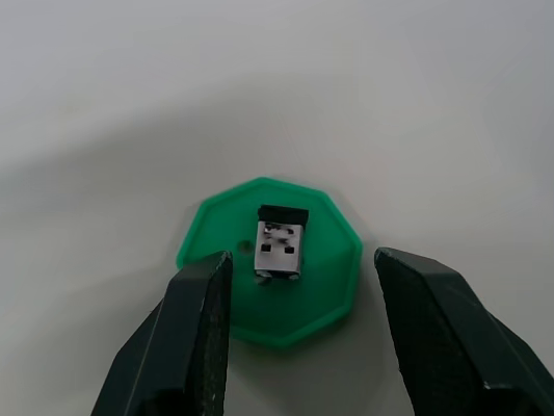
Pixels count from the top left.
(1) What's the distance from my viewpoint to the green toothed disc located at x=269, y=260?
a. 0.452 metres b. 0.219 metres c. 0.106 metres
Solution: c
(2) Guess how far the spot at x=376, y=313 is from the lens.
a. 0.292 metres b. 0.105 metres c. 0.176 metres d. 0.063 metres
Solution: b
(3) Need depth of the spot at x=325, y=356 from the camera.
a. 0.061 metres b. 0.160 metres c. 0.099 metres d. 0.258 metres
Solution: c
